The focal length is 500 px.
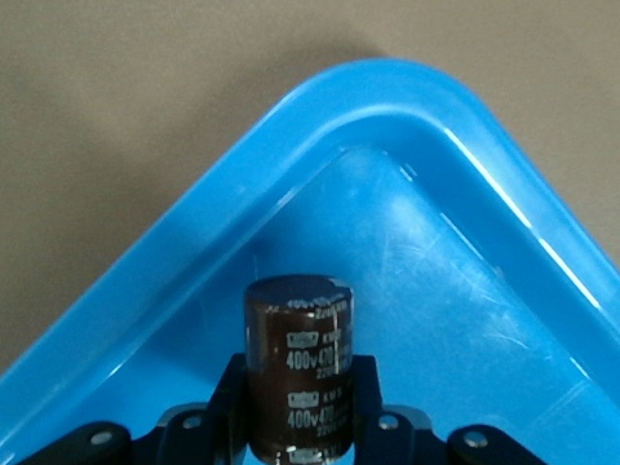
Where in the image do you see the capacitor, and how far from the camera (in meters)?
[297, 370], 0.124 meters

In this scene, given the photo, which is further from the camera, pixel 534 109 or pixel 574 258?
pixel 534 109

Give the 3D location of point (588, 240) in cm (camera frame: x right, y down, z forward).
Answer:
(7.5, 0.2, 13.1)

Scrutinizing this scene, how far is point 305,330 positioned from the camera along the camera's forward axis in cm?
12.1

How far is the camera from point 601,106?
0.15 metres

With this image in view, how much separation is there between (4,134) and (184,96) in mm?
52

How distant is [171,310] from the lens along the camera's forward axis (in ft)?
0.52

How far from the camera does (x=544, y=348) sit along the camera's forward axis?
0.17 m

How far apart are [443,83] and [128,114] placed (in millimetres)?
89

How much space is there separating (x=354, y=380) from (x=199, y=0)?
0.380ft

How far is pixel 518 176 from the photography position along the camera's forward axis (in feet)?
0.41

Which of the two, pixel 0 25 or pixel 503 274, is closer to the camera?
pixel 0 25

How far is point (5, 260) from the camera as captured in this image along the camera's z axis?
0.15m

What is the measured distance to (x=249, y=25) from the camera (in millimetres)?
142

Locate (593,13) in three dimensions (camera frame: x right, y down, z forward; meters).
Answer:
(0.088, -0.068, 0.147)

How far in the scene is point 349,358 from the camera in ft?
0.43

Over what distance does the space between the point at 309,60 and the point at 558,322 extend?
0.11 metres
